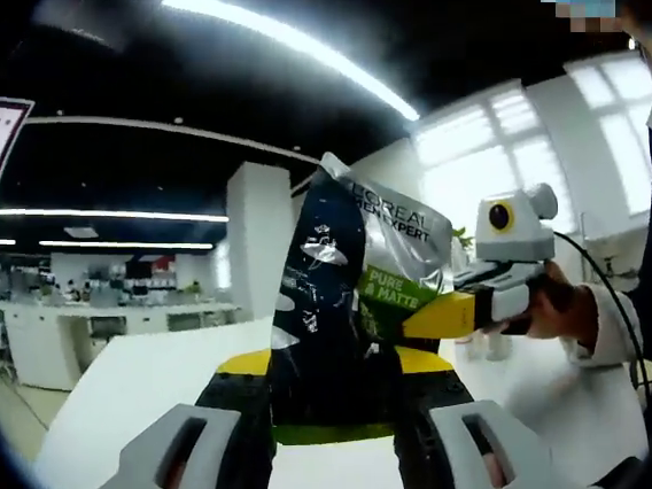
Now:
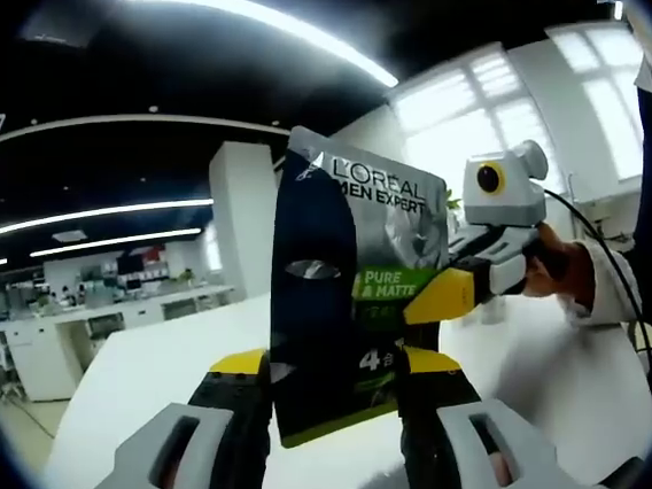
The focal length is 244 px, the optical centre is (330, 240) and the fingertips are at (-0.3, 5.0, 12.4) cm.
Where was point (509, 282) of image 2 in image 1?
[511, 311]
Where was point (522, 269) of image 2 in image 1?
[526, 299]
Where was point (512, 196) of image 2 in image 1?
[521, 233]
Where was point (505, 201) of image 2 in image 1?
[514, 237]
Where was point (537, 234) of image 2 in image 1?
[543, 269]
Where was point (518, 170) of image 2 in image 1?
[528, 209]
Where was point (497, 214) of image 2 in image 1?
[506, 249]
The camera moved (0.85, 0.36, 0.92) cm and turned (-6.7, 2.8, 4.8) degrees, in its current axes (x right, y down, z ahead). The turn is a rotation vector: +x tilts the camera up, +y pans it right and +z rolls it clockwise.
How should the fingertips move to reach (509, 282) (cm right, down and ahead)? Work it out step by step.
Same point in image 1: (511, 311)
Lens distortion: too large to triangulate
Depth: about 13.2 cm
Right of the camera: about 12.2 cm
Down from the camera: about 2.9 cm
Offset = (right, down, depth) - fingertips = (12.2, 2.9, 13.2) - (-0.3, 5.0, 12.4) = (12.5, -2.1, 0.8) cm
Between the fingers? no
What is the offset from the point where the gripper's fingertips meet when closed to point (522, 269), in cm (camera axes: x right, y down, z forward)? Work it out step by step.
Same point in image 1: (526, 299)
Lens distortion: too large to triangulate
Depth: about 13.1 cm
Right of the camera: about 13.5 cm
Down from the camera: about 2.0 cm
Offset = (right, down, depth) - fingertips = (13.5, 2.0, 13.1) - (-0.3, 5.0, 12.4) = (13.8, -3.0, 0.7) cm
Between the fingers? no
